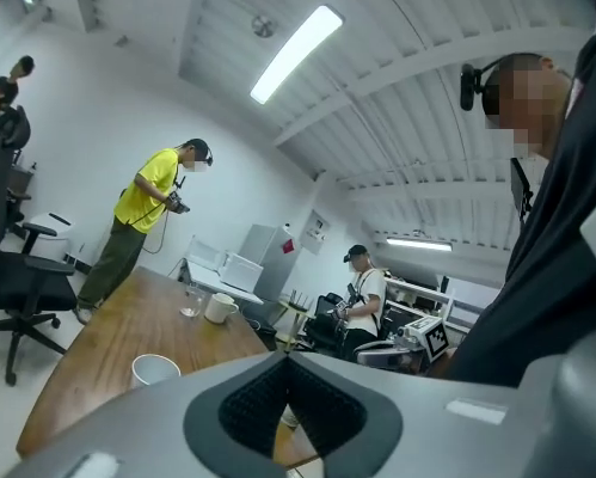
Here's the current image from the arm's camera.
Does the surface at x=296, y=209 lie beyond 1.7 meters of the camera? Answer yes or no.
Yes.
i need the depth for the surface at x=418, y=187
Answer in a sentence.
From the lens, the surface at x=418, y=187 is about 2.17 meters away.
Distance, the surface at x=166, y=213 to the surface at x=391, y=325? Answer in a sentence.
The segment joining the surface at x=166, y=213 and the surface at x=391, y=325 has a length of 3.43 meters.
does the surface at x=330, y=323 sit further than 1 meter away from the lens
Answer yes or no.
Yes.
